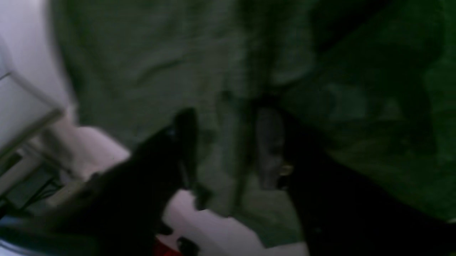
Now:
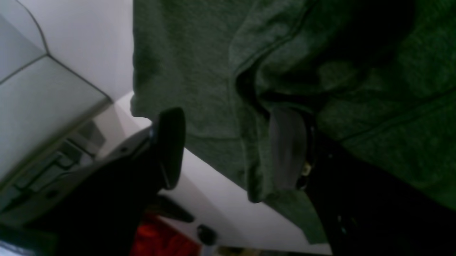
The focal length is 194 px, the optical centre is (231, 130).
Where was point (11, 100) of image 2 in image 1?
out of view
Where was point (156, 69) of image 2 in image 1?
[78, 77]
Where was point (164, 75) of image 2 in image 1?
[87, 83]
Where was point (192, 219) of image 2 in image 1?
[171, 232]
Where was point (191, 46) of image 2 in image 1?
[93, 53]
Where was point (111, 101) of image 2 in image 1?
[61, 115]
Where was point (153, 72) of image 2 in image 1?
[77, 81]
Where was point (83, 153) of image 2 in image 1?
[60, 170]
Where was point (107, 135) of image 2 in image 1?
[72, 149]
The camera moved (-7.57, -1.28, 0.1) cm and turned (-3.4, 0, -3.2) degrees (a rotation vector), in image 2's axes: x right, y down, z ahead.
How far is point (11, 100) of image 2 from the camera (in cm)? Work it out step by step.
Match in image 1: out of view, so can't triangulate
Depth by eye ≈ 22.2 cm
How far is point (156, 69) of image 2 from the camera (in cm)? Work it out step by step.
Match in image 1: (78, 77)
Lens distortion: small
With the camera's turn undone = (78, 77) rotated by (3.4, 0, 3.2) degrees = (79, 56)
Parallax in x = 79 - 156 = -77 px
Pixels from centre = 79 - 231 = -152 px
Depth = (focal length · move right - pixels from centre · move ahead) / parallax = (194 · (-7.57) - (-152) · 0.1) / (-77) = (-1468.58 - (-15.2)) / (-77) = -1453.38 / (-77) = 18.9 cm
